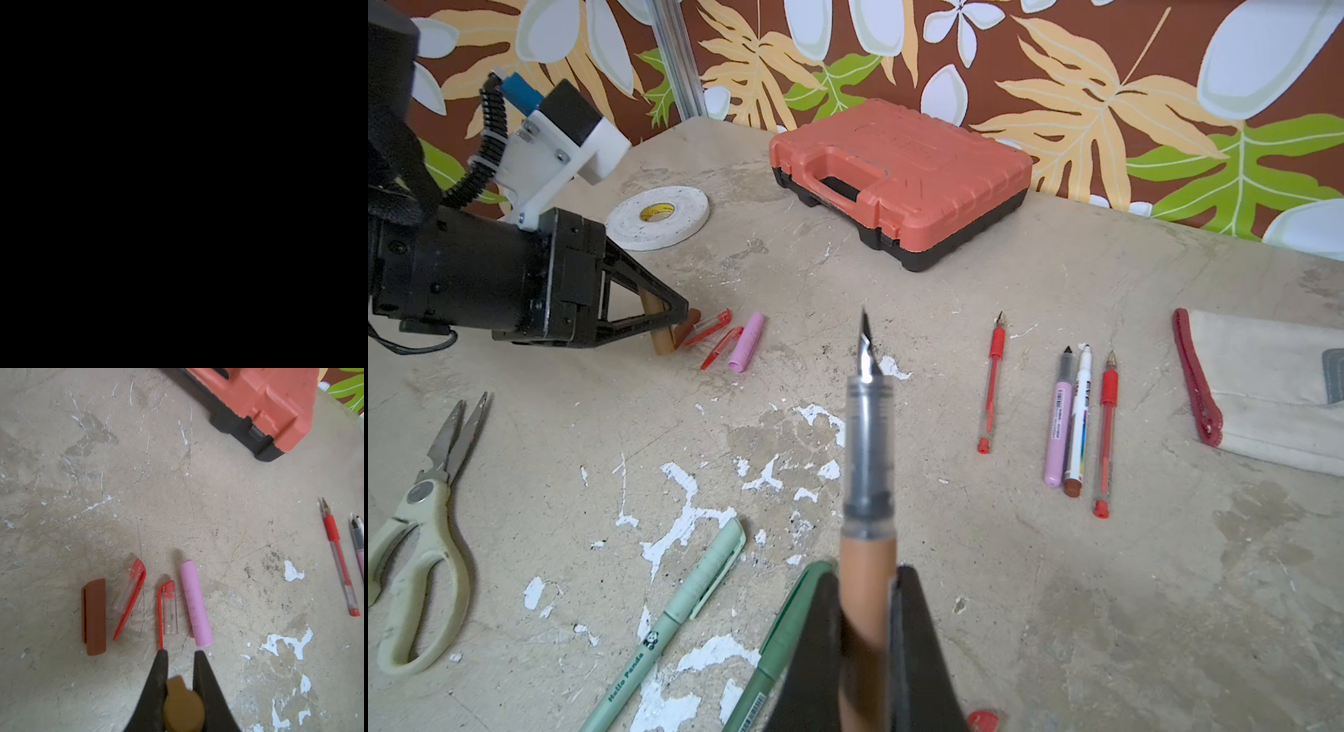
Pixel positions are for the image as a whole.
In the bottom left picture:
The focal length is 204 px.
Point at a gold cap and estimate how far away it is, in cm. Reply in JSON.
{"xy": [183, 706], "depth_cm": 6.1}
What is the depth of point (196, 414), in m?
0.21
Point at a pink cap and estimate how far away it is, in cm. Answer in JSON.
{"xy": [196, 602], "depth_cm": 14.6}
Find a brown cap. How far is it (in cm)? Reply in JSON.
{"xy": [94, 617], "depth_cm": 12.4}
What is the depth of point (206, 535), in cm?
18.3
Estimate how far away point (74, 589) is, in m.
0.13
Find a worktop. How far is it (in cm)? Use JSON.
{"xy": [16, 526], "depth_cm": 12.8}
